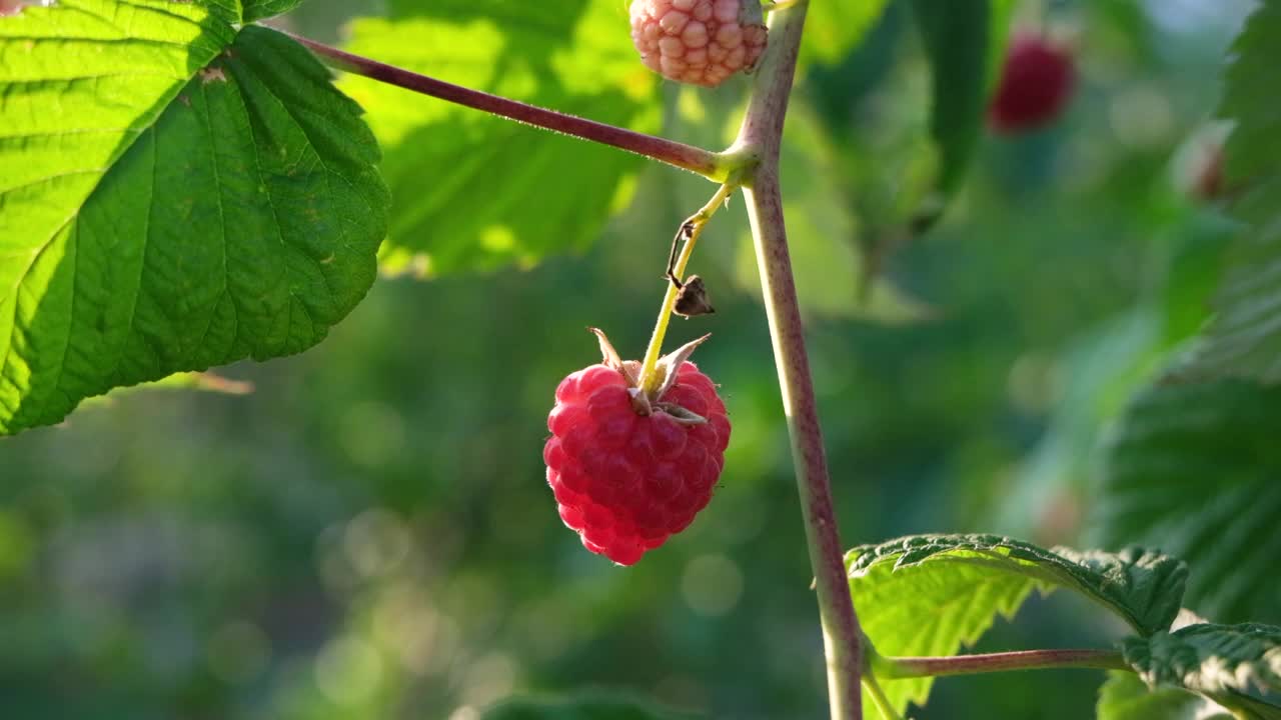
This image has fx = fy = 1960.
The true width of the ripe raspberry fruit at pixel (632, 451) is 19 mm.
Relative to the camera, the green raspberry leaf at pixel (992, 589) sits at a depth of 225 mm.
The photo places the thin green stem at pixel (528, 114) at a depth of 189 mm.
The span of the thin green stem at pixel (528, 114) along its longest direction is 45 mm.
